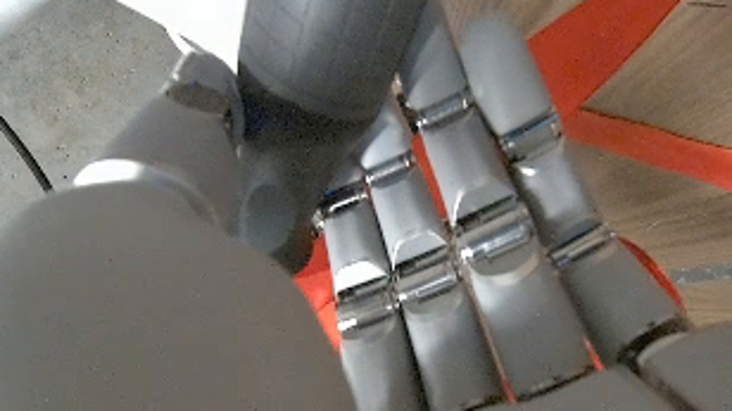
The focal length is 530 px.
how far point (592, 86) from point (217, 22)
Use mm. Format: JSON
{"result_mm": 273}
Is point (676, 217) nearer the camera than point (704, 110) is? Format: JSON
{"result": false}
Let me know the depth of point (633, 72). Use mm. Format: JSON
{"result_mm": 371}
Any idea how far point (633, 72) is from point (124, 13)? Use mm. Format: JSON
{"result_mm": 767}
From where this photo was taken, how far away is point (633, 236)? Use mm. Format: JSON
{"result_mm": 512}
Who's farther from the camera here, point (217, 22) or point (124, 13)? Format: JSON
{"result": "point (124, 13)"}
